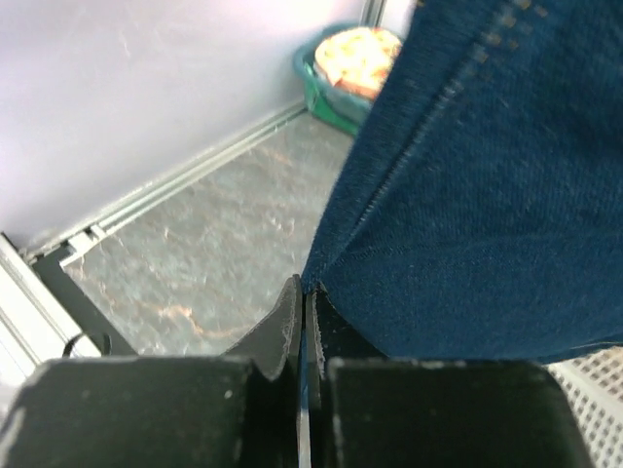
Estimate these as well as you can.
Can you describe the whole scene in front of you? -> My dark gripper is at the bottom of the view, with a piece of dark blue fabric at its tips. Behind it is a grey marbled surface bordered by pale panels, with a green container holding something pale and orange at the back. A pale item with holes in it shows at the lower right.
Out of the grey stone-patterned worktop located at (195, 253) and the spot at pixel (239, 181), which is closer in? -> grey stone-patterned worktop located at (195, 253)
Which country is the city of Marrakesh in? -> Marrakesh is in Morocco.
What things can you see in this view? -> Blue denim-like cloth, gripper jaws, filled green container, grey marbled surface, pale perforated item
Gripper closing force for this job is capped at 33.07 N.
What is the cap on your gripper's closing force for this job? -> The closing force is capped at 33.07 N.
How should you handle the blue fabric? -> Pinch a fold of it firmly and lift slowly so it doesn't slip or snag.
